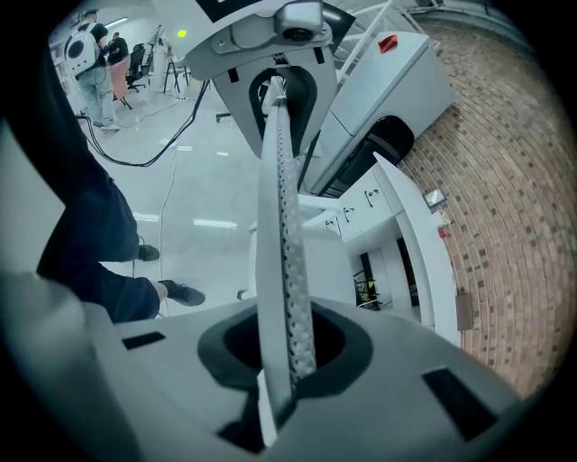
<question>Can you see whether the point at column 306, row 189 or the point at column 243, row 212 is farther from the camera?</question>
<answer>the point at column 306, row 189</answer>
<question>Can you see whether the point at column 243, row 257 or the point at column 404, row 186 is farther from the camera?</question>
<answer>the point at column 243, row 257</answer>
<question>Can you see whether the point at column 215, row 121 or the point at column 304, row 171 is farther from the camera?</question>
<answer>the point at column 215, row 121</answer>
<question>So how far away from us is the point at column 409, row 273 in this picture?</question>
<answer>734 mm</answer>
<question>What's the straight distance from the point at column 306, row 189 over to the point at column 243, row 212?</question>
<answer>646 mm</answer>
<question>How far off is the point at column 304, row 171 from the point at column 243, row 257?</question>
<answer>779 mm</answer>
